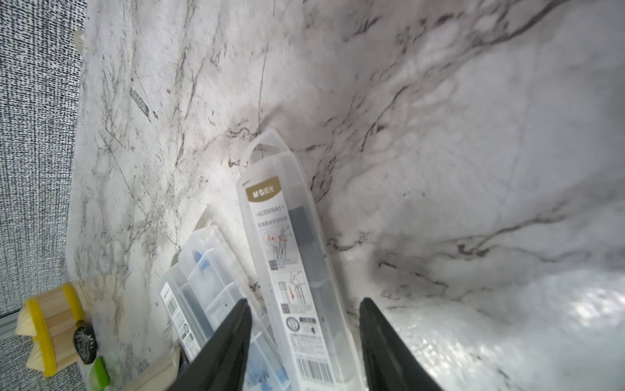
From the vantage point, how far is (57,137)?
0.325 m

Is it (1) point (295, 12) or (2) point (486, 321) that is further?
(1) point (295, 12)

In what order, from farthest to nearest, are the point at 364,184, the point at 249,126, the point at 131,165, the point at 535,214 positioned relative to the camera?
the point at 131,165 > the point at 249,126 > the point at 364,184 > the point at 535,214

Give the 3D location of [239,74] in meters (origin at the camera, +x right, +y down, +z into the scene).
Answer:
(-0.040, -0.066, 0.132)

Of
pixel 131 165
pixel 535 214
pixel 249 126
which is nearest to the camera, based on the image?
pixel 535 214

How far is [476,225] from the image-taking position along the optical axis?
7.9 centimetres

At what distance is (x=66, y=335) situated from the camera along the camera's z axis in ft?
1.400

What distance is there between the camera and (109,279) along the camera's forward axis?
0.345 meters

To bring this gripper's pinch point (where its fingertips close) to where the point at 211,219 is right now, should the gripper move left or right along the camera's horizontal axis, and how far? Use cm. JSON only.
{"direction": "left", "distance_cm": 7.3}

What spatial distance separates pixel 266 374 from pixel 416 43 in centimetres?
18.3

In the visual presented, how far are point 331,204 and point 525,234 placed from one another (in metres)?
0.071

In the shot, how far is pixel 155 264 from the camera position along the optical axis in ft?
0.774

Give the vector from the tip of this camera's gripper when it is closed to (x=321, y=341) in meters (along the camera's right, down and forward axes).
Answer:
(0.007, 0.013, 0.004)

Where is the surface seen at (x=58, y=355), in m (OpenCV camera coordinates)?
(-0.467, 0.291, 0.413)

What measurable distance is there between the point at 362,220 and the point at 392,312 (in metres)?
0.042

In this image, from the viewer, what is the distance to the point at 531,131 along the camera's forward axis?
0.069 m

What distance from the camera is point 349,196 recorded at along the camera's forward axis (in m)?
0.105

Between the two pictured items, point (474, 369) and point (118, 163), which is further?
point (118, 163)

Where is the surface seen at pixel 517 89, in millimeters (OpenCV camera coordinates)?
(67, -30, 69)

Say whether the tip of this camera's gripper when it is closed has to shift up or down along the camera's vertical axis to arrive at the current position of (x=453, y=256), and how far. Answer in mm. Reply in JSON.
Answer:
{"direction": "up", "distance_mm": 27}

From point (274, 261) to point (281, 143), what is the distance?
5.8cm

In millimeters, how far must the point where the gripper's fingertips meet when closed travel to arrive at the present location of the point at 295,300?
9

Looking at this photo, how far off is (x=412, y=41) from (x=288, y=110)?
0.201 feet

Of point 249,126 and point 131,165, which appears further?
point 131,165

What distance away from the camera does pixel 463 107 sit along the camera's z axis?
0.077m

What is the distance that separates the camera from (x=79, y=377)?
2.000ft

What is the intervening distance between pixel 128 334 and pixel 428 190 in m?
0.439
